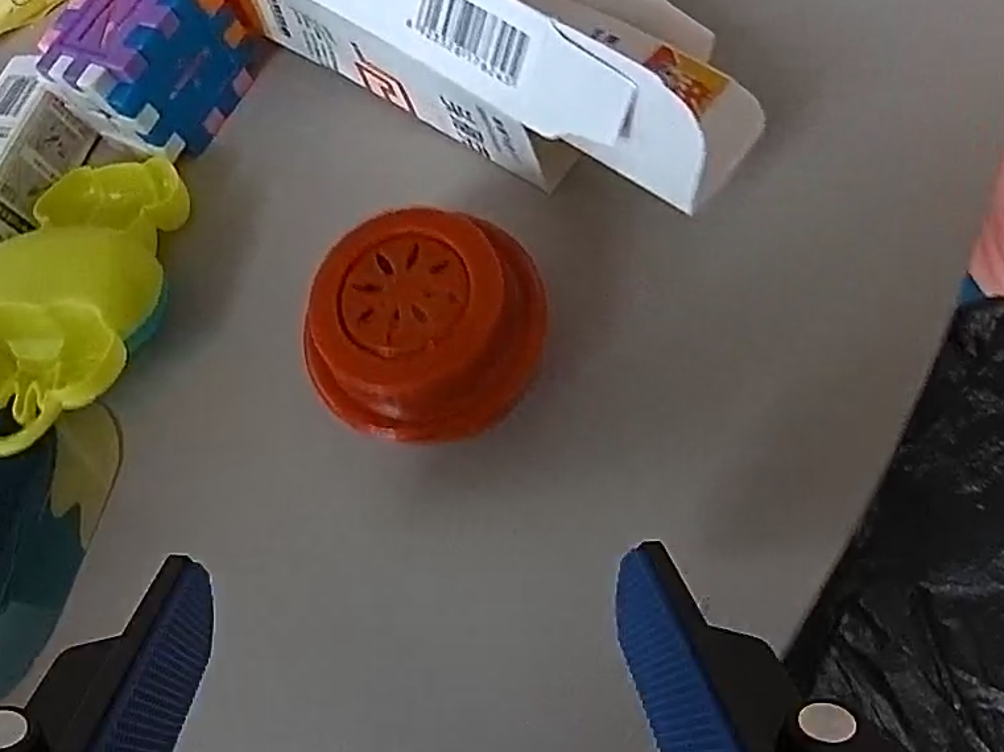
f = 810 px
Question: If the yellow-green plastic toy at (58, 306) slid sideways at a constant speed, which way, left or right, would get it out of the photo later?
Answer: right

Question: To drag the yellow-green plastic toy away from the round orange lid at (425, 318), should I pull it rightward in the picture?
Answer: no

